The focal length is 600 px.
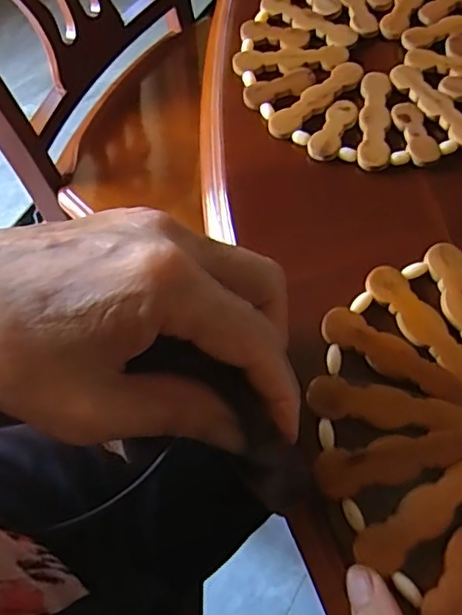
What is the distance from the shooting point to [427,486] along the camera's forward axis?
24.3cm

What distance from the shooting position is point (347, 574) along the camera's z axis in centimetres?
23.2

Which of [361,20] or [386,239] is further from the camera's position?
[361,20]

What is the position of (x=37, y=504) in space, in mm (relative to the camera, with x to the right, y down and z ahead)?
(-130, 131, 409)

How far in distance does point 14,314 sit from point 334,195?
0.183 m

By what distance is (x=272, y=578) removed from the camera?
2.964ft

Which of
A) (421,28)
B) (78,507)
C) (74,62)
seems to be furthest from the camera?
(74,62)

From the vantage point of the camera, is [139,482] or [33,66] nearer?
[139,482]

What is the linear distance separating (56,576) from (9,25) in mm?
1404

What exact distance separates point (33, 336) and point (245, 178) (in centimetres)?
17.2

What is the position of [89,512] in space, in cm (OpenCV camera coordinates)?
(-9.4, 13.5, 40.6)

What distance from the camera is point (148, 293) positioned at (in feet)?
0.613

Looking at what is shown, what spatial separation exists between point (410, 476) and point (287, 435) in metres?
0.061

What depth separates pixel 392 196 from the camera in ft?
0.998

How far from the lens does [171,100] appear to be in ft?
2.520

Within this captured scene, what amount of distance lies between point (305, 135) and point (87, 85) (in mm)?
495

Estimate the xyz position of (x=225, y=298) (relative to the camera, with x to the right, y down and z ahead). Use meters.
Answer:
(-0.002, -0.003, 0.200)

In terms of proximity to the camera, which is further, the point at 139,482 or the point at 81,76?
the point at 81,76

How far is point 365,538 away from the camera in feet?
0.778

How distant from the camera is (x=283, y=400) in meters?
0.219

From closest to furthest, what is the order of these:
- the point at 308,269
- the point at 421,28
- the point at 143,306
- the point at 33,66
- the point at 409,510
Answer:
the point at 143,306
the point at 409,510
the point at 308,269
the point at 421,28
the point at 33,66

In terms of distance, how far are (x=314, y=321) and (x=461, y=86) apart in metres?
0.168

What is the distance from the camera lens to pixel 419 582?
23.1 centimetres
